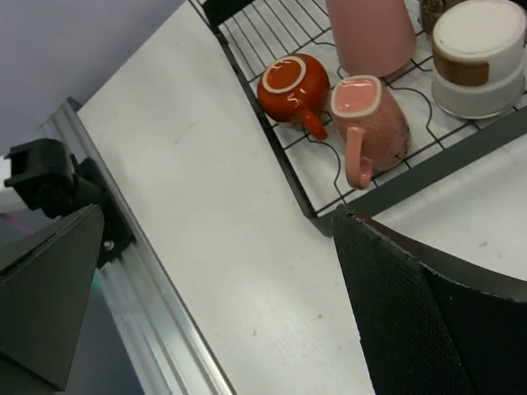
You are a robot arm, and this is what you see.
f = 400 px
Query: am i left of the salmon-pink tumbler
(a) No
(b) Yes
Result: b
Query: am i left of the pink mug at column 369, row 120
(a) No
(b) Yes
Result: b
Query: am i left of the orange-red mug at column 295, row 85
(a) Yes
(b) No
Result: a
Query: How much reach is still needed along the approach axis to get level with the salmon-pink tumbler?
(a) 15 cm
(b) 27 cm
Result: b
